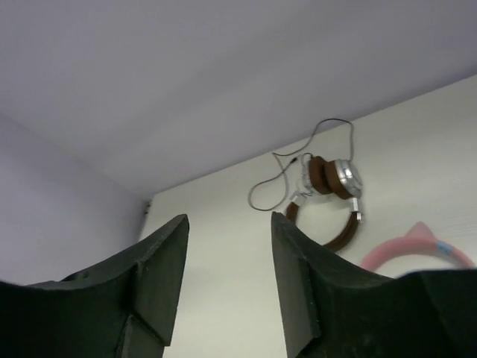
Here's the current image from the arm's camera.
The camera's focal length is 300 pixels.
the headphones at <337, 177> distance from viewpoint ... 54.0 cm
the pink cat-ear headband distance from viewpoint ... 43.9 cm
the headphones at <337, 177> left/right from fingers ... right by 18.5 cm
